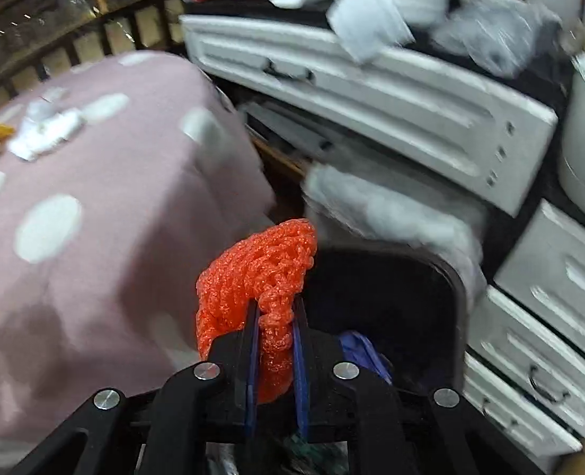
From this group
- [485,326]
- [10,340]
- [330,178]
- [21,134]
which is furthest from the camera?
[330,178]

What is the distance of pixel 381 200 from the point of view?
50.7 cm

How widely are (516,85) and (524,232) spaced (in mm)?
190

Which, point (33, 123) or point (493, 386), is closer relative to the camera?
point (33, 123)

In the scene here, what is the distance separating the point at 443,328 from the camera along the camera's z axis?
33.2 centimetres

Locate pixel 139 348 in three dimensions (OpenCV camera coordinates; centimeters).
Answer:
(-9.0, 6.7, 17.1)

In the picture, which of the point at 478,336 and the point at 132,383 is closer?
the point at 132,383

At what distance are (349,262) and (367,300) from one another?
0.085 meters

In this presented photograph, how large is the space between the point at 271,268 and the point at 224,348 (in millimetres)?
35

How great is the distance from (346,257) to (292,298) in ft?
0.927

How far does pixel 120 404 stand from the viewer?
0.060 meters

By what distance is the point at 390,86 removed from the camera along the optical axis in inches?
14.62

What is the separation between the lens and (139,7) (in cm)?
96.3

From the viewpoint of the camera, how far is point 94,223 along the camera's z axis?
0.197m

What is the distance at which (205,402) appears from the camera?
0.069 metres

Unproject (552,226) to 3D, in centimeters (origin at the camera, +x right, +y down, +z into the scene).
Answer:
(31.4, -1.1, 30.0)

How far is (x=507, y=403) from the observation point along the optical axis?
0.494 m

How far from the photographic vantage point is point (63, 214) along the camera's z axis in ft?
0.681

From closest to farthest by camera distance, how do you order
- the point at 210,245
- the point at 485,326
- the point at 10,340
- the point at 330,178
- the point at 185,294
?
the point at 10,340 < the point at 185,294 < the point at 210,245 < the point at 485,326 < the point at 330,178

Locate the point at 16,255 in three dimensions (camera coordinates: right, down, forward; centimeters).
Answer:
(-21.3, 1.6, 18.5)

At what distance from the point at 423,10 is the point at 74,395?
484mm

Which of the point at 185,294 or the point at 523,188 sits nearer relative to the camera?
the point at 185,294

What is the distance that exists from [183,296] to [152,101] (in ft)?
0.732
